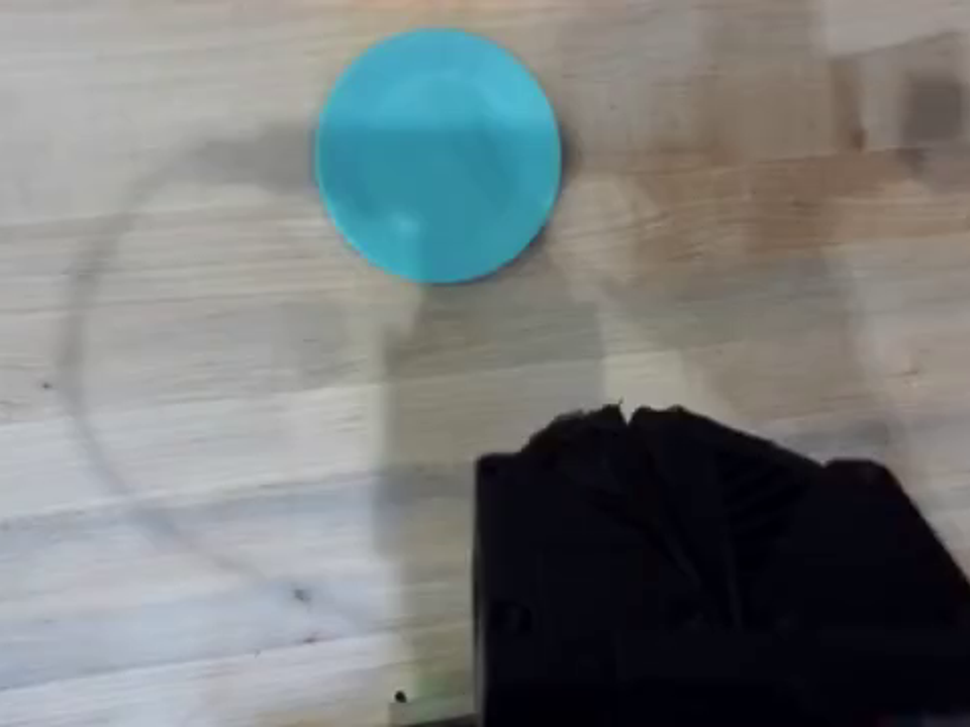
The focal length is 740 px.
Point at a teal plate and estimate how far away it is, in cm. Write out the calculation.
Location: (439, 128)
Endpoints: (316, 156), (560, 156)
Span in pixels = 560 - 316 = 244 px
Real span ≈ 11.5 cm
Depth = focal length × real span / span in pixels = 740 × 11.5 / 244 = 34.9 cm
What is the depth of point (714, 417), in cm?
39.6
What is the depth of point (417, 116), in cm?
34.4
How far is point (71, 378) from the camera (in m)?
0.350
